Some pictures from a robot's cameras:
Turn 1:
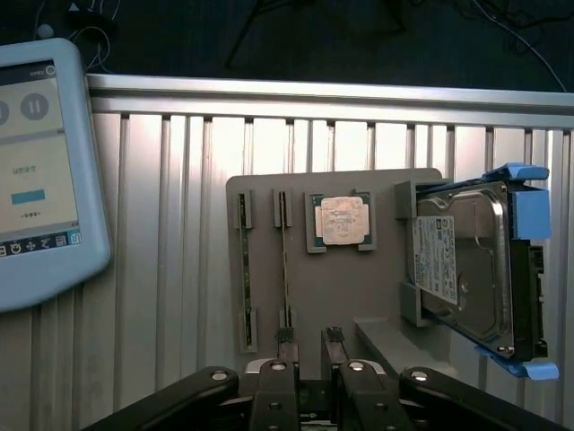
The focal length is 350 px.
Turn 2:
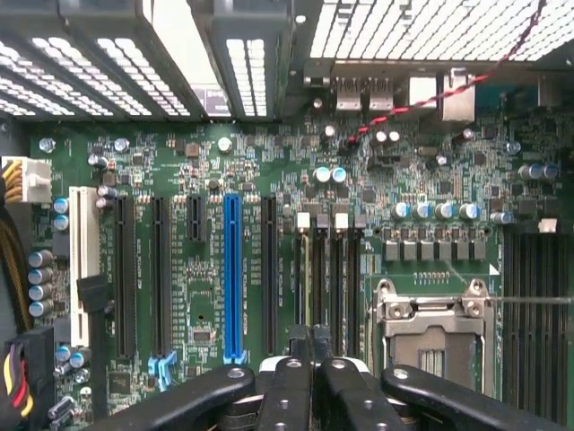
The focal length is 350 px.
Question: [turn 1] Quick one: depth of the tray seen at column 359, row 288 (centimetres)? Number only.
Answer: 33.5

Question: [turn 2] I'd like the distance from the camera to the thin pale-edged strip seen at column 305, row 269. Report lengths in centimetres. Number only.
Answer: 20.4

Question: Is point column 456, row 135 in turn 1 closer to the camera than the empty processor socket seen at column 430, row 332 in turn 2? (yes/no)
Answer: No

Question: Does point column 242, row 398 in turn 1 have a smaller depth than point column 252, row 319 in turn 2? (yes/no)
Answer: Yes

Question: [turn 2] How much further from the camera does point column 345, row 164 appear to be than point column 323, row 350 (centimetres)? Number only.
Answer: 8.1

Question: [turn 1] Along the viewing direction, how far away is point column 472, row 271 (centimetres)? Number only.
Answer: 22.1

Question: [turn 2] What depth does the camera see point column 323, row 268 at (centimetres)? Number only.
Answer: 20.4

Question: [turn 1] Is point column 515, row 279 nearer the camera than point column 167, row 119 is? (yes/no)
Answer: Yes

